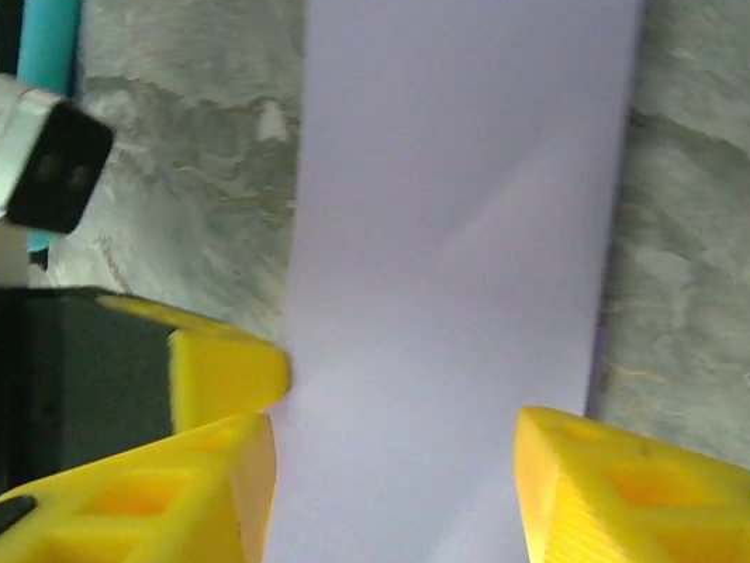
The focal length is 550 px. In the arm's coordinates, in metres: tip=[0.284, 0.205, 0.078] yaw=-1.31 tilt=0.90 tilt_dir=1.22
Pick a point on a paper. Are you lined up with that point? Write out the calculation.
Paper: pixel (473, 31)
Where the gripper would land, going straight down: (579, 369)
Error right in the picture ~ -0.028 m
Error up in the picture ~ 0.093 m
Picture right, in the arm's axes = (cos(yaw), sin(yaw)) = (cos(-1.31), sin(-1.31)) = (0.258, -0.966)
Picture up, in the arm's axes = (-sin(yaw), cos(yaw)) = (0.966, 0.258)
Move = error right * picture right + error up * picture up = -0.028 * (0.258, -0.966) + 0.093 * (0.966, 0.258) = (0.083, 0.051) m
New position = tip + move = (0.284, 0.205) + (0.083, 0.051) = (0.367, 0.256) m
Length of the move = sqrt(0.083**2 + 0.051**2) = 0.097 m
Lined up (within 0.02 m)? 0.097 >= 0.02, so no
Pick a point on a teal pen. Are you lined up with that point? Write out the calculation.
Teal pen: pixel (51, 17)
Where the gripper would land, going straight down: (579, 369)
Error right in the picture ~ -0.380 m
Error up in the picture ~ 0.200 m
Picture right, in the arm's axes = (cos(yaw), sin(yaw)) = (cos(-1.31), sin(-1.31)) = (0.258, -0.966)
Picture up, in the arm's axes = (-sin(yaw), cos(yaw)) = (0.966, 0.258)
Move = error right * picture right + error up * picture up = -0.380 * (0.258, -0.966) + 0.200 * (0.966, 0.258) = (0.095, 0.419) m
New position = tip + move = (0.284, 0.205) + (0.095, 0.419) = (0.379, 0.624) m
Length of the move = sqrt(0.095**2 + 0.419**2) = 0.430 m
Lined up (within 0.02 m)? 0.430 >= 0.02, so no
